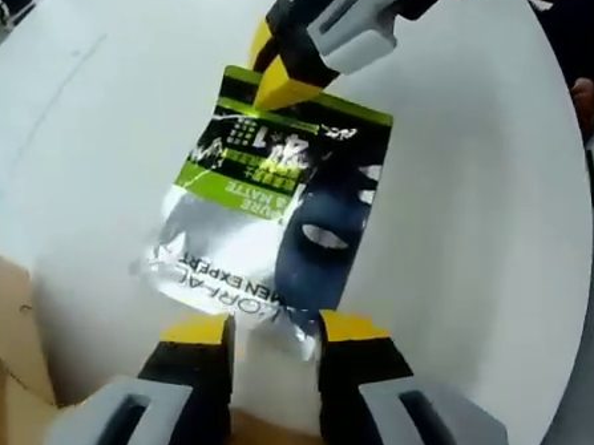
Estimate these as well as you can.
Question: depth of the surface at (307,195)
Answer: 16.2 cm

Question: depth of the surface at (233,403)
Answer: 13.3 cm

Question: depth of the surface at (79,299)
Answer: 14.9 cm

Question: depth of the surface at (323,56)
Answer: 10.9 cm

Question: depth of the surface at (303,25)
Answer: 11.3 cm

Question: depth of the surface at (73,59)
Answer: 22.0 cm

